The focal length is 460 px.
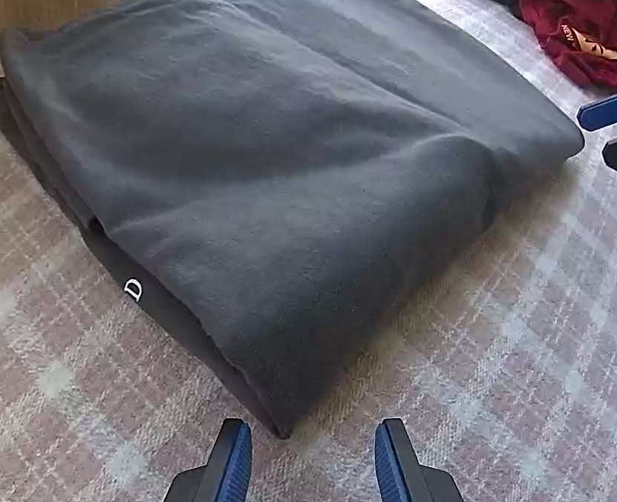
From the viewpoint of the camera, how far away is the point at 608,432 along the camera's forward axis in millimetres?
169

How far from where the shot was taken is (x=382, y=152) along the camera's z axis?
191 mm

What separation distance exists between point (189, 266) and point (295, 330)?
41mm

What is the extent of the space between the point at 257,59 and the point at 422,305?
0.139 m

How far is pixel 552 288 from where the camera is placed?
20.8cm

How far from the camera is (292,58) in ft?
0.707

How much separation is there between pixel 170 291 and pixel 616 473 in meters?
0.209

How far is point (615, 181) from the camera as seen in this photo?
0.931ft

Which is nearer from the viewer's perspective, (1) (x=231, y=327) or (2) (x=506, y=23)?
(1) (x=231, y=327)

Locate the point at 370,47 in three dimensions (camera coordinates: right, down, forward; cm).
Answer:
(3.6, -12.2, 25.1)

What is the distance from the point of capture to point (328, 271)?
0.153m

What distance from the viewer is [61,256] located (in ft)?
0.559

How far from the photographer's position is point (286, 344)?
0.468ft

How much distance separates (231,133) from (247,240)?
52 mm

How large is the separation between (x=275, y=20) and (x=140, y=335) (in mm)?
195

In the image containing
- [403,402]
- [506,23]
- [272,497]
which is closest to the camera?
[272,497]

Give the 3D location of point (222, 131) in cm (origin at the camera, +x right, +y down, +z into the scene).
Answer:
(-3.5, -4.9, 18.0)

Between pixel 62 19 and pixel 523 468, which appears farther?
pixel 62 19

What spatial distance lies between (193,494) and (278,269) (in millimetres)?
80

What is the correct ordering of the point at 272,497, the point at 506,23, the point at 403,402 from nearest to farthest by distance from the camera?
the point at 272,497
the point at 403,402
the point at 506,23

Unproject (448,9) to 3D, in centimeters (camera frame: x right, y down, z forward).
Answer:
(13.4, -24.1, 38.9)

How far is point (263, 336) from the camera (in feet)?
0.456

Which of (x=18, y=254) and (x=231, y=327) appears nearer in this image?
(x=231, y=327)
